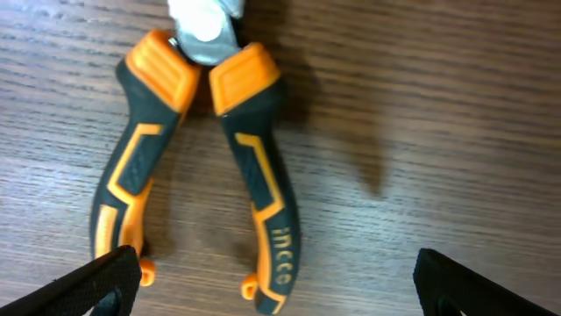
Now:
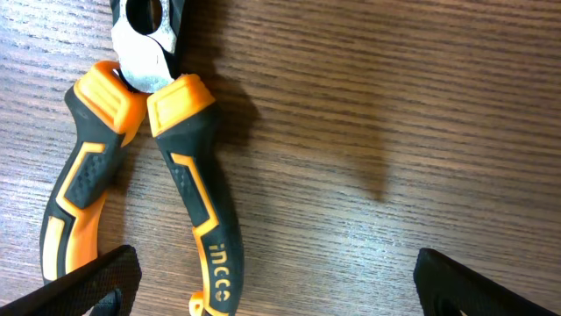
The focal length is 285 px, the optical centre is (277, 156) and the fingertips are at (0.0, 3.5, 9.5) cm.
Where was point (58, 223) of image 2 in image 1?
[110, 211]
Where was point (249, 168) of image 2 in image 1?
[306, 146]
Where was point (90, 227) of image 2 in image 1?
[139, 214]
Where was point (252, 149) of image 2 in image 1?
[310, 126]
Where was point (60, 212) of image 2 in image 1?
[113, 200]
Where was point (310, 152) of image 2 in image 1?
[372, 128]
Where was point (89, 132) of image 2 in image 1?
[145, 111]
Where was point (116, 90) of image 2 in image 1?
[174, 63]
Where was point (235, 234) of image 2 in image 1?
[295, 217]
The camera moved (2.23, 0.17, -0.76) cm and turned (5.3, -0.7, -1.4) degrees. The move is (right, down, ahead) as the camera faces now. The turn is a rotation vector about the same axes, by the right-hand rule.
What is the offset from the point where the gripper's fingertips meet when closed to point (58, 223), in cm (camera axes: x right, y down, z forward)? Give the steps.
Same point in image 1: (110, 211)
Lens distortion: small
With the camera's turn undone = (110, 211) rotated by (-5.3, 0.7, 1.4) degrees = (109, 234)
Parallax in x = 109 - 58 = 51 px
Pixels from centre = 109 - 277 = -168 px
Depth = (focal length * move right - pixels from centre * move ahead) / parallax = (285 * 2.23 - (-168) * (-0.76)) / 51 = (635.55 - 127.68) / 51 = 507.87 / 51 = 10.0 cm
Right of the camera ~ -7.8 cm
Down from the camera ~ 2.4 cm
From the fingertips = (right, down, depth) - fingertips = (-7.8, 2.4, 10.0) - (0.0, 3.5, 9.5) = (-7.8, -1.1, 0.5) cm
Is that point where the fingertips would close? no
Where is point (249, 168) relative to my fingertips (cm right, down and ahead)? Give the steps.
Same point in image 1: (306, 146)
Lens distortion: small
With the camera's turn undone = (306, 146) rotated by (-5.3, 0.7, 1.4) degrees = (309, 173)
Parallax in x = 309 - 249 = 60 px
Pixels from centre = 309 - 277 = 32 px
Depth = (focal length * move right - pixels from centre * move ahead) / parallax = (285 * 2.23 - 32 * (-0.76)) / 60 = (635.55 - (-24.32)) / 60 = 659.87 / 60 = 11.0 cm
Right of the camera = (x - centre x) * depth / focal length = (249 - 277) * 11.0 / 285 = -1.1 cm
Down from the camera = (y - centre y) * depth / focal length = (168 - 156) * 11.0 / 285 = 0.5 cm
From the fingertips = (right, down, depth) - fingertips = (-1.1, 0.5, 11.0) - (0.0, 3.5, 9.5) = (-1.1, -3.0, 1.5) cm
Is that point where the fingertips would close? no
